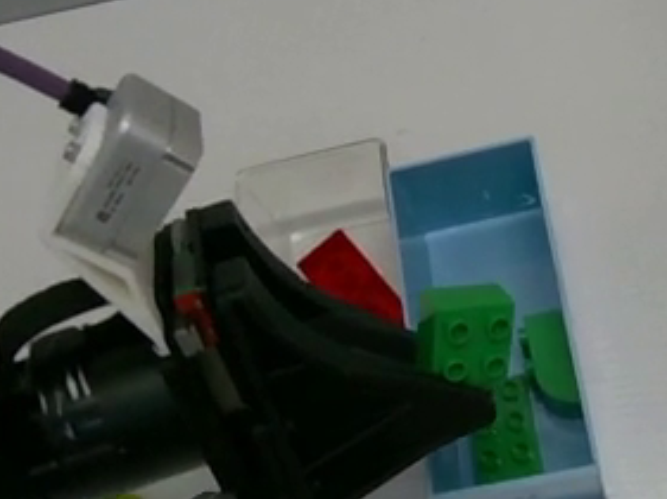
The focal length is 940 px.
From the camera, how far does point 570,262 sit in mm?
487

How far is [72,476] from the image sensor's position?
31.5 cm

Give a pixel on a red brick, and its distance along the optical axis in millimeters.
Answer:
[335,267], 503 millimeters

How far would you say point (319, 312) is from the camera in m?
0.35

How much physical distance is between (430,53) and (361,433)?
30.7 cm

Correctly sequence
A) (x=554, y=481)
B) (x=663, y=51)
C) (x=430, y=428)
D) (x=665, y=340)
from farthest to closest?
(x=663, y=51), (x=665, y=340), (x=554, y=481), (x=430, y=428)

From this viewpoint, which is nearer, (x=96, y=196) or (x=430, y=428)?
(x=96, y=196)

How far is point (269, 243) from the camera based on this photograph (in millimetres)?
553

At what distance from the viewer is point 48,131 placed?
64.0cm

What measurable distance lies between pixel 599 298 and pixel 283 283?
0.20m

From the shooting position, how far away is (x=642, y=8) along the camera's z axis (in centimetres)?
53.9

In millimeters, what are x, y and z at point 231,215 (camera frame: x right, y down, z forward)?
(-34, -11, 334)

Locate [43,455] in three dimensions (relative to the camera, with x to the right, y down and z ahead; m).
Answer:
(-0.092, 0.067, 0.311)

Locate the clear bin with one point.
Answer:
[312,169]

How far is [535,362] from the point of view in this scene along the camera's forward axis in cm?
43.4

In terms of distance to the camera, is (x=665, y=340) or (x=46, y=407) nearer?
(x=46, y=407)

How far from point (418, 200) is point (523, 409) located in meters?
0.12

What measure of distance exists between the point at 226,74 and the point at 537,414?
29.8cm

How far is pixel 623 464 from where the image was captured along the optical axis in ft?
1.42
